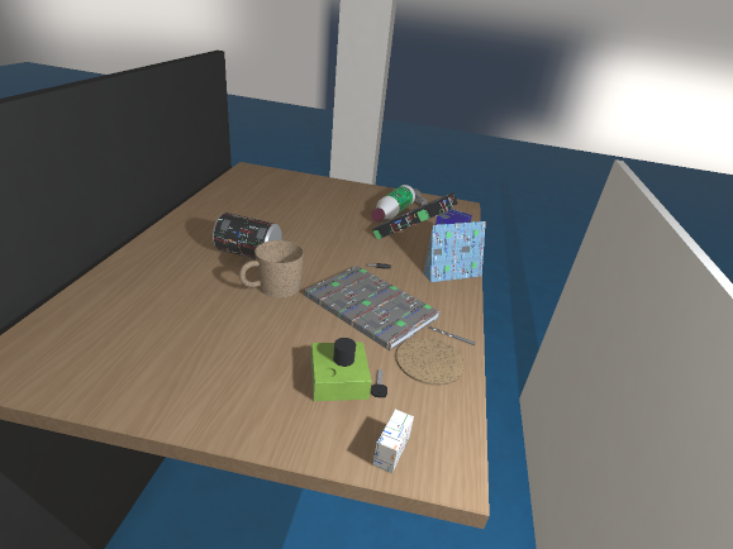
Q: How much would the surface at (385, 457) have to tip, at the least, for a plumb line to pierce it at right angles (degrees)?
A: 90
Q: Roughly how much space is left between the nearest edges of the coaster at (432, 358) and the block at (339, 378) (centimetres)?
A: 5.4
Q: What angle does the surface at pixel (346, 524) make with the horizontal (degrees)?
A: 0
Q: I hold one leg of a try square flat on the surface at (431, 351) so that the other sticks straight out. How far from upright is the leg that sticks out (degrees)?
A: 0
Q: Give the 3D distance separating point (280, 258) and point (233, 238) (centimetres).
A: 9.9
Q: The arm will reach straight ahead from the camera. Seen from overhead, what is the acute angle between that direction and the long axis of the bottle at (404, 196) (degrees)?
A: 24
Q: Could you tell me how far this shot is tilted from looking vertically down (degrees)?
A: 59
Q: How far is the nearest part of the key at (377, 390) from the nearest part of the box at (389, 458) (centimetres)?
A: 5.9
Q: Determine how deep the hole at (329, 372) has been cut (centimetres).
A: 0.4
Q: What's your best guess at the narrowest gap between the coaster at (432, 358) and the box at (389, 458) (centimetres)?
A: 10.5
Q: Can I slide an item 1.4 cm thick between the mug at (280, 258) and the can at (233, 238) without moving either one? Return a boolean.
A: true
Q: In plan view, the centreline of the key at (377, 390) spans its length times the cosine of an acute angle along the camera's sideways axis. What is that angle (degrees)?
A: 85
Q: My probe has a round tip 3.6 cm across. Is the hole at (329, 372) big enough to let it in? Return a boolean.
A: false
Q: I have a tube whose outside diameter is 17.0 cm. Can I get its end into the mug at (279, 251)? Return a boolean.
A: false
